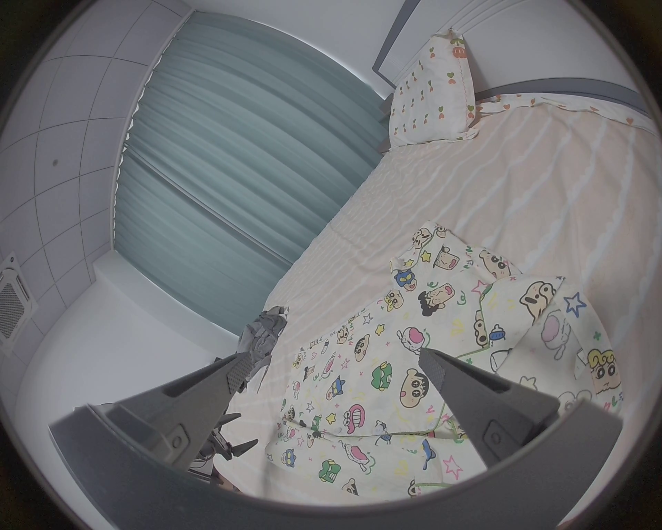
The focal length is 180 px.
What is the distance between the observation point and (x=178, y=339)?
183.8cm

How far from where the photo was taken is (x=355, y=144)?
1.28 meters

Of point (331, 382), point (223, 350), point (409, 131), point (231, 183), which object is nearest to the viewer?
point (331, 382)

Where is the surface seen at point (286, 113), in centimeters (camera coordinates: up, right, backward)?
(119.3, -34.9, -111.7)

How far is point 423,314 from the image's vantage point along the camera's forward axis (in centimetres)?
25.3

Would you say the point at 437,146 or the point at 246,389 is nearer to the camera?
the point at 437,146

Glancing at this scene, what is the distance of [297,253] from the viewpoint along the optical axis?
1727 millimetres

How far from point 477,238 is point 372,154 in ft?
4.59

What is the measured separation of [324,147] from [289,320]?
128.1cm

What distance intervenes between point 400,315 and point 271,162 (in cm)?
151.8

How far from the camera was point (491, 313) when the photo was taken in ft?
0.51

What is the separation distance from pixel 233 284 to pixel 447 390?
2.19 meters

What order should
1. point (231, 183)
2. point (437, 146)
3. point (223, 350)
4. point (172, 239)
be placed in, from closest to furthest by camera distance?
1. point (437, 146)
2. point (231, 183)
3. point (172, 239)
4. point (223, 350)

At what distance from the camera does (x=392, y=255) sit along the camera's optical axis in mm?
423

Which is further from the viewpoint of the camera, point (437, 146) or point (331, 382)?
point (437, 146)

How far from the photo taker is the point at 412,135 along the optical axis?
2.085 ft

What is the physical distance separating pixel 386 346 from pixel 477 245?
22.3 centimetres

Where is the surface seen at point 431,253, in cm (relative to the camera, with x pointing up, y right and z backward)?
(2.2, 18.5, -30.2)

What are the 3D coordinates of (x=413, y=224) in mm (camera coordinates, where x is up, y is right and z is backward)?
(102, 207, -414)

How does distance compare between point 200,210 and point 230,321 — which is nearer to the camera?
point 200,210

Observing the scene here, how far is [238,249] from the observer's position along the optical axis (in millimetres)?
1692

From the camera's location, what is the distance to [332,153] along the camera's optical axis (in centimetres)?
128.3

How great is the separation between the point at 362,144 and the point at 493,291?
59.54 inches
